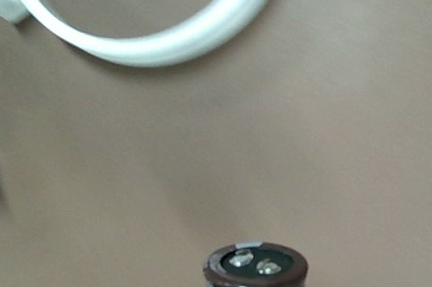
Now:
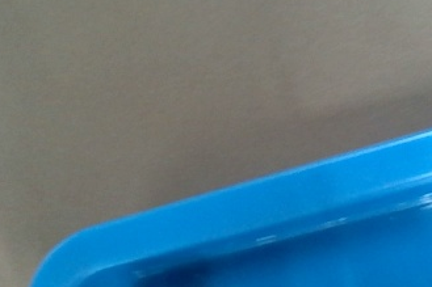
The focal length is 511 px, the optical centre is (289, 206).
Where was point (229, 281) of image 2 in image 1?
out of view
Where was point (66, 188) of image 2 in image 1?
out of view
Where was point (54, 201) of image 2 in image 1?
out of view
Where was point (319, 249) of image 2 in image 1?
out of view
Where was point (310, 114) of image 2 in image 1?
out of view
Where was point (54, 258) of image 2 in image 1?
out of view
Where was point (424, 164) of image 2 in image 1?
out of view
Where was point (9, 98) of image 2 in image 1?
out of view
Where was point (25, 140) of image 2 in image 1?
out of view
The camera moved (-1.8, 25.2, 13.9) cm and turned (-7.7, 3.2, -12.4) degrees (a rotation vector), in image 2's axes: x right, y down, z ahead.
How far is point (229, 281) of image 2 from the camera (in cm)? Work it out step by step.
In image 1: out of view, so can't triangulate
Estimated depth ≈ 18.0 cm
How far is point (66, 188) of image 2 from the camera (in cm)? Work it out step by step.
In image 1: out of view, so can't triangulate
Estimated depth ≈ 18.7 cm
